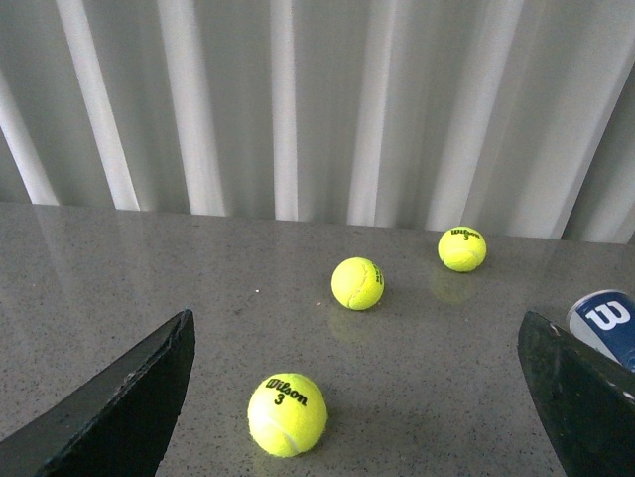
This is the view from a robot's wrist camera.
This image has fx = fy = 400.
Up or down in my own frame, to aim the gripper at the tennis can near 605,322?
Down

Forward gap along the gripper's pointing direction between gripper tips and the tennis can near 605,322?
0.224 m

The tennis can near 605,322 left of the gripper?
No

